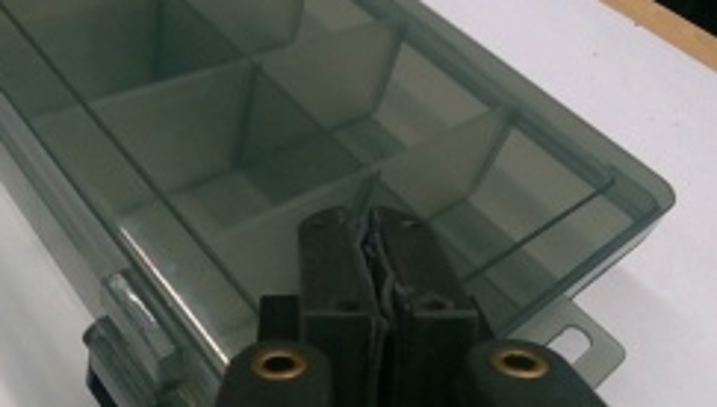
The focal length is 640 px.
<question>distance from point x=328, y=314 to the spot at x=128, y=378? Reply in plain English.</question>
<answer>Measured point to point, point x=328, y=314 and the spot at x=128, y=378 are 2.3 in apart.</answer>
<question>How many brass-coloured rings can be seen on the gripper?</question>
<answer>There are two brass-coloured rings.</answer>
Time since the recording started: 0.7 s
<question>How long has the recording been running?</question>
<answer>The recording has been running for 0.7 seconds.</answer>
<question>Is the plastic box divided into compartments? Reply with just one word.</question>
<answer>Yes</answer>
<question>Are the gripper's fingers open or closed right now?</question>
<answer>Closed, or very nearly</answer>
